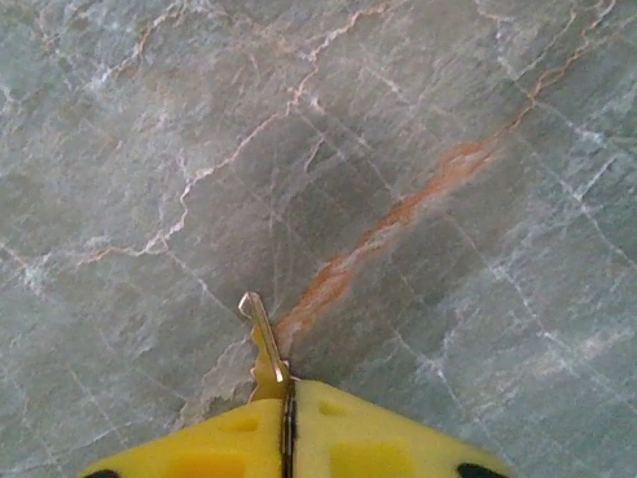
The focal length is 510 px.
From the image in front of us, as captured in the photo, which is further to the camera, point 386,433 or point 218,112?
point 218,112

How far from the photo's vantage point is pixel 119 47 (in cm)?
9.0

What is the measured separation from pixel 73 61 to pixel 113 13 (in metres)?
0.01

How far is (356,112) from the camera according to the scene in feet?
0.30

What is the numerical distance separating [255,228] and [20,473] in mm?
70

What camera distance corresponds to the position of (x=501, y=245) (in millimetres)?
95

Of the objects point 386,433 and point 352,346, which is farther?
point 352,346

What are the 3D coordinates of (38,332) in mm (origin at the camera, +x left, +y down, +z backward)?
(55, 18, -97)

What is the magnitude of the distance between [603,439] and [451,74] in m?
0.07

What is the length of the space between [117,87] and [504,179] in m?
0.07

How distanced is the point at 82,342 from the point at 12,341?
0.047ft

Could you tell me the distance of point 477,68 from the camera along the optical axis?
9.1 cm

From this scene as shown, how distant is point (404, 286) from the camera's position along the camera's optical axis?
0.315ft

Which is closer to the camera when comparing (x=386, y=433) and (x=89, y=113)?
(x=386, y=433)

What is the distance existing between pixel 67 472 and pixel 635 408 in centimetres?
11.0

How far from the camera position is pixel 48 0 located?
0.292 feet

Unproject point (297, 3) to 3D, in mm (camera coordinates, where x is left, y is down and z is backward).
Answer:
(4, -42, -89)

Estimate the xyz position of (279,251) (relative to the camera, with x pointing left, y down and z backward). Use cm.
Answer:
(0.7, 0.2, -9.5)

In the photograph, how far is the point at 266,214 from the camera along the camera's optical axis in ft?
0.31

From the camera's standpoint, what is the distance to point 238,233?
0.10 m

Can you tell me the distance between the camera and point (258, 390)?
0.10 meters
